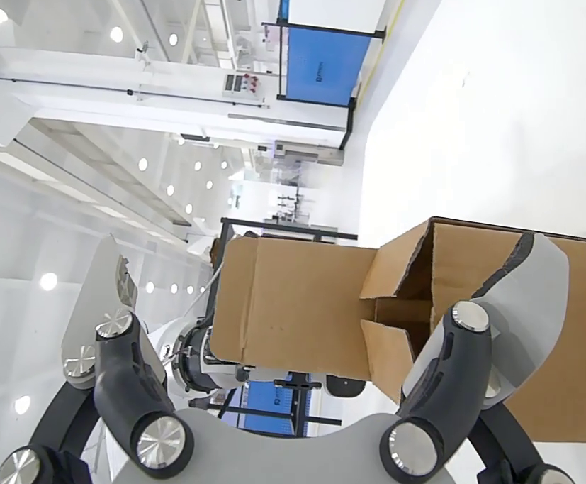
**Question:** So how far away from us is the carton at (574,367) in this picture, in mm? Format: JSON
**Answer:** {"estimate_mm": 126}

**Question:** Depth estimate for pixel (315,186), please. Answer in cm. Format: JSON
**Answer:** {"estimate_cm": 497.8}

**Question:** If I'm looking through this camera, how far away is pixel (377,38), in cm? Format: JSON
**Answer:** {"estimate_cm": 329.1}

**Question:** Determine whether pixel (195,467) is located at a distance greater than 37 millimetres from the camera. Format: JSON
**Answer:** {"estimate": true}

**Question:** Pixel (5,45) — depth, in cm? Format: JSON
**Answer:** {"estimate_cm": 308.7}

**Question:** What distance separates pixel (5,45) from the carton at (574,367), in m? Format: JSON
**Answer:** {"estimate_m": 4.588}

